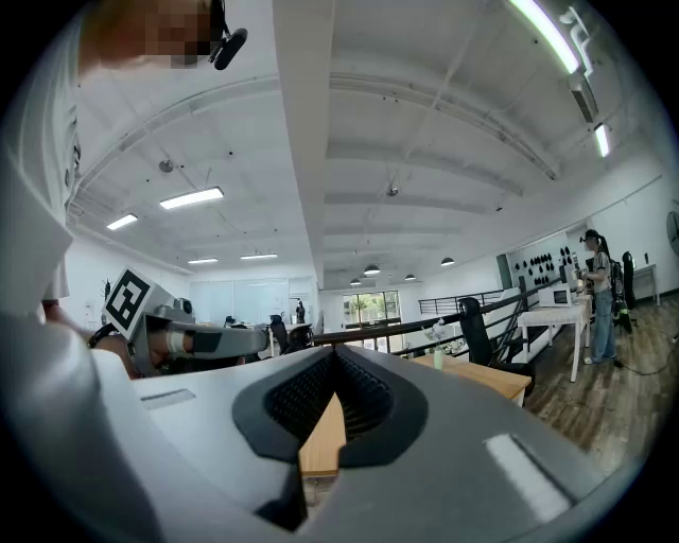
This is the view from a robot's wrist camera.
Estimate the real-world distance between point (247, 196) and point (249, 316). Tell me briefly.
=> Straight line: 4.12 meters.
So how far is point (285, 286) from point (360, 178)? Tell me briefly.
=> They're about 4.45 meters apart.
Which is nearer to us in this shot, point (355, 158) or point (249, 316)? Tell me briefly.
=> Point (355, 158) is the nearer one.
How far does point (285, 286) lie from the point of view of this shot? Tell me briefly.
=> The depth is 5.81 meters.
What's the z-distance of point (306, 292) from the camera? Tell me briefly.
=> Around 5.94 meters.
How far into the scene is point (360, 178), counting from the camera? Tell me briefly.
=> Close to 3.11 meters.
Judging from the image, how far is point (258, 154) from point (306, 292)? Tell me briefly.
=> Somewhere around 4.68 meters.
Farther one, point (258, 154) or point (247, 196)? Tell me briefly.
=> Point (247, 196), it's more distant.
